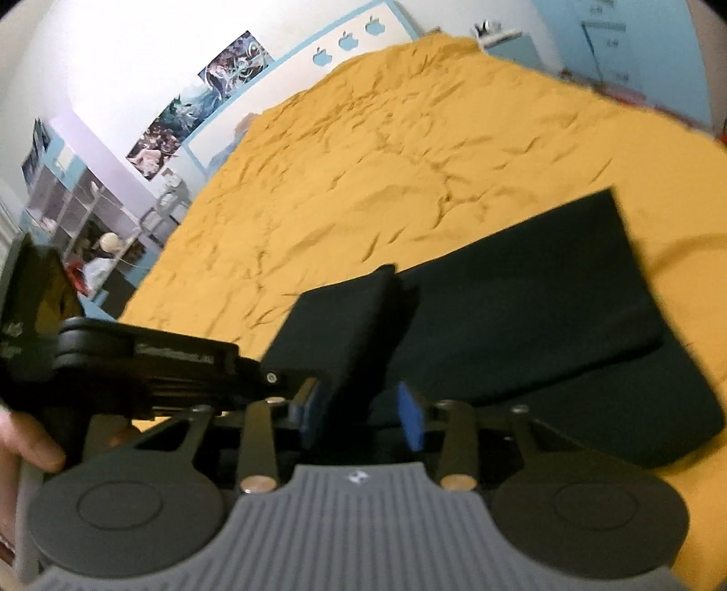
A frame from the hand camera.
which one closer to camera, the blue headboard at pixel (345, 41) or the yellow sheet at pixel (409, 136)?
The yellow sheet is closest.
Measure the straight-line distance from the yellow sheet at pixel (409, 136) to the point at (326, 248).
Just about 32.4 cm.
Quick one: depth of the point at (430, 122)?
61.8 cm from the camera.
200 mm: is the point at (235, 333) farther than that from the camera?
Yes.
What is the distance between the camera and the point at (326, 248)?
It's 48.2 cm away.
